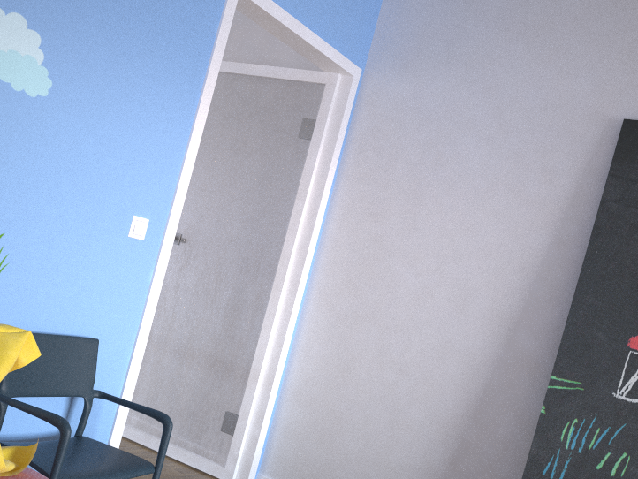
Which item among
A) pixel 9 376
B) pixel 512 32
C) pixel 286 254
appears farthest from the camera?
pixel 286 254

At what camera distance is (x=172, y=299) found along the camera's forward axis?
4.11m

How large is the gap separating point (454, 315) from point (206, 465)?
4.74ft

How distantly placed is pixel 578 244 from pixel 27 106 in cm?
216

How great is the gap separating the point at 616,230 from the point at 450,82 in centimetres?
106

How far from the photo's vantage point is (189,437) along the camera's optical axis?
3.92 meters

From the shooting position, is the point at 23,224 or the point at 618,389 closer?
the point at 23,224

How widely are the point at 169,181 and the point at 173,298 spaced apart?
4.22 ft

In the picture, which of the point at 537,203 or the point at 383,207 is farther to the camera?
the point at 383,207

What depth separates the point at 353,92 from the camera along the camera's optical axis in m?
3.86

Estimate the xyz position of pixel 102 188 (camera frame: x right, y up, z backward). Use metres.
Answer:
(-0.74, 0.17, -2.69)

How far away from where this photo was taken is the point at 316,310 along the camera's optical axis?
381cm

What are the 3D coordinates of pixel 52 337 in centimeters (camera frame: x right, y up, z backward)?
(-88, -32, -256)

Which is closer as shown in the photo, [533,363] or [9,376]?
[9,376]

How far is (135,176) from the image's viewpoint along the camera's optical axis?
2.81 meters

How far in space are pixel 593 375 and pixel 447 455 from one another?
0.74m

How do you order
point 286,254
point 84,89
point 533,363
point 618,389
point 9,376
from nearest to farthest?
point 9,376 < point 84,89 < point 618,389 < point 533,363 < point 286,254

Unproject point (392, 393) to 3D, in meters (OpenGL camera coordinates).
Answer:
(0.33, -0.70, -3.53)

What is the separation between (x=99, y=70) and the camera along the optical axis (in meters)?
2.59

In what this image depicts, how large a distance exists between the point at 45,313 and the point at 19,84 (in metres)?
0.75

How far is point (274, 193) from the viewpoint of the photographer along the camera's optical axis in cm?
392

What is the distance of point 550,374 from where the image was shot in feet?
10.4

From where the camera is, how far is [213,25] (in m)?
2.99
